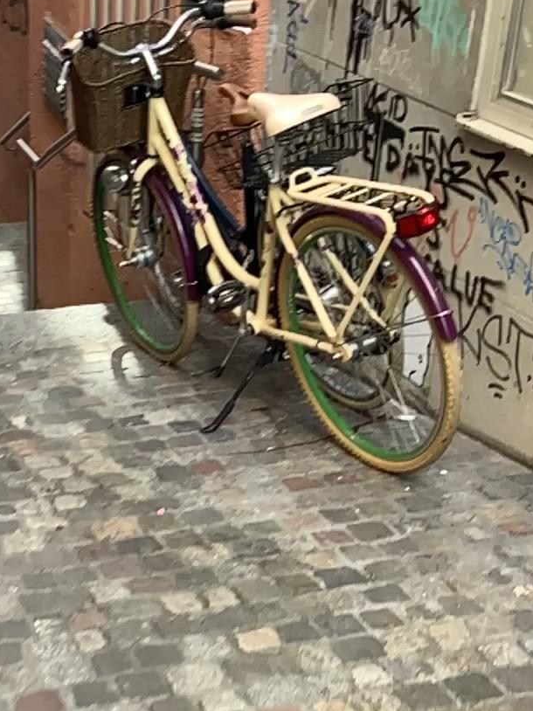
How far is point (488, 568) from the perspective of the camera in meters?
3.17

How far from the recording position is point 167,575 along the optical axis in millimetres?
3124

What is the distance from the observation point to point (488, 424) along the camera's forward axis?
12.6 feet

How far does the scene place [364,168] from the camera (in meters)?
4.22

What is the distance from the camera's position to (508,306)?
3.73 metres

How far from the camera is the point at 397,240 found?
3.44 meters

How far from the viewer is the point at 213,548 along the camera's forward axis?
3256 millimetres

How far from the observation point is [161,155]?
4139 mm

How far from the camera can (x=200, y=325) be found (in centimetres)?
452
